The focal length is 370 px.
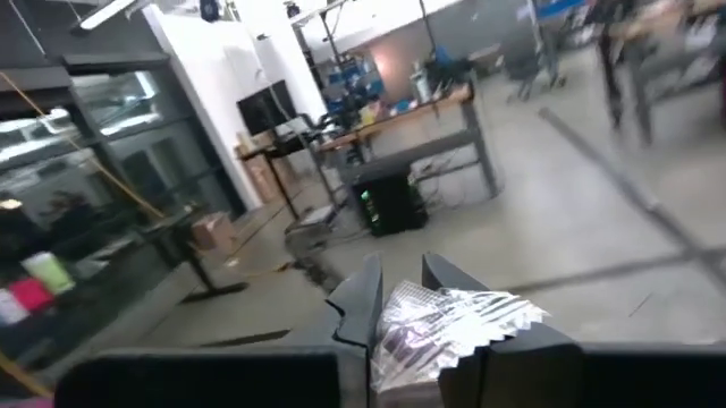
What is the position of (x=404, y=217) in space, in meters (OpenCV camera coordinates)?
(0.270, 0.105, 2.951)

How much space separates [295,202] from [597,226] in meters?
3.172

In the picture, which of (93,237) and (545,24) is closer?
(93,237)

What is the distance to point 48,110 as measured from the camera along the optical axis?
3339 millimetres

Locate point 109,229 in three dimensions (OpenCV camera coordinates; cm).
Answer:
(-252.8, 24.8, 352.1)

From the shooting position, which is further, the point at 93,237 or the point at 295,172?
the point at 295,172

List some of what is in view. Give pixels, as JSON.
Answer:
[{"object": "crinkled clear wrapper", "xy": [455, 312]}]

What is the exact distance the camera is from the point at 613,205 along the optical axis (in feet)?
7.243

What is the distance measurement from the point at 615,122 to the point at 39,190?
204.37 inches

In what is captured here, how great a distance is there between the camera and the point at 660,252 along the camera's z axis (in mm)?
1709

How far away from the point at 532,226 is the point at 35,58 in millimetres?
4439

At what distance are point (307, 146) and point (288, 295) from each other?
142.7 cm

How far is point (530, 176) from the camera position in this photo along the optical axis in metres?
3.068

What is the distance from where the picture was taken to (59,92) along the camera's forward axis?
134.94 inches

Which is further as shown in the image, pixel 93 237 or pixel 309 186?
pixel 309 186

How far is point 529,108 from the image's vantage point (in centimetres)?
471.4

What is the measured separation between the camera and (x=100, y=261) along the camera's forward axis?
88.59 inches

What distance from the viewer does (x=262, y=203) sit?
568.8 centimetres
